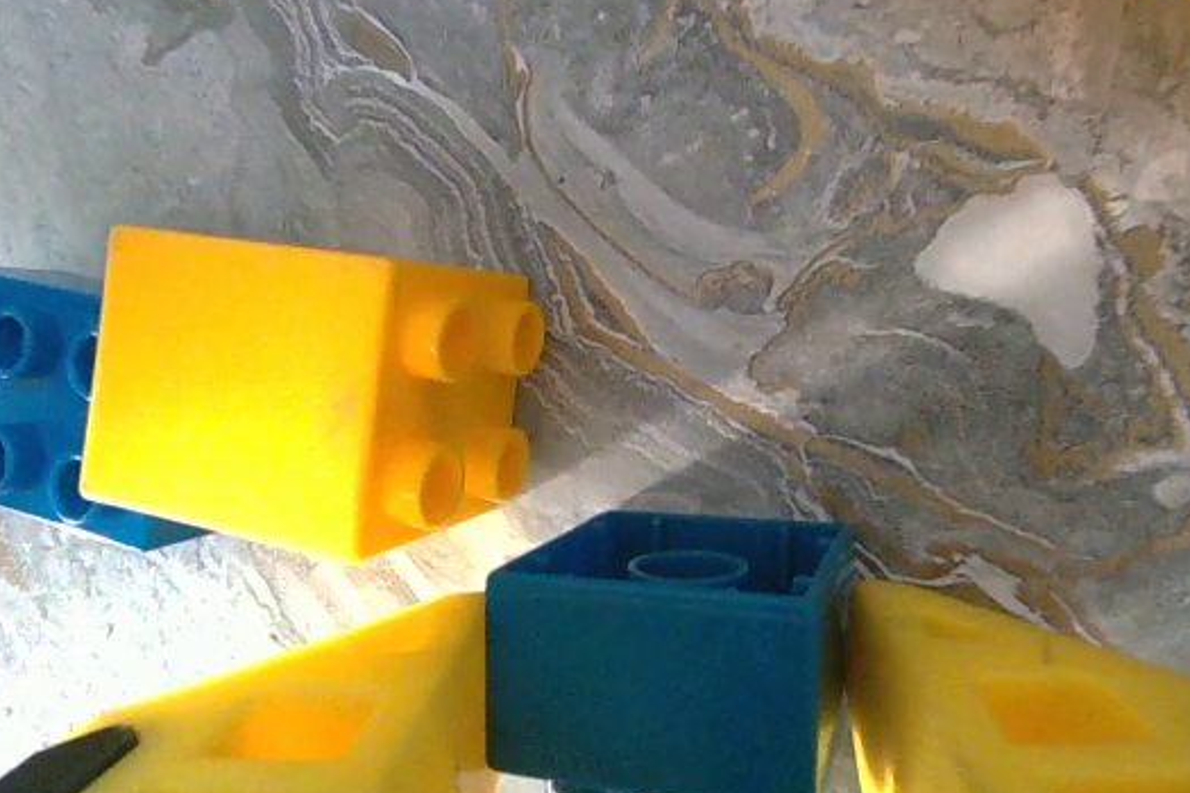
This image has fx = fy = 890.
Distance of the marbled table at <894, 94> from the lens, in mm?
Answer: 106 millimeters.
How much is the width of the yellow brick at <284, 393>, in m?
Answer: 0.031 meters.
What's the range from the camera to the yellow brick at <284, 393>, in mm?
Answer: 93 millimeters.
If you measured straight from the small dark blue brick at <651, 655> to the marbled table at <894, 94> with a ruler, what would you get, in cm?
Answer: 6.9 centimeters.
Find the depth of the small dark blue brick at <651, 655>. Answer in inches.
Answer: 3.1 inches.
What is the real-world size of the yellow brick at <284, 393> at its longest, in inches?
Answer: 1.9 inches.
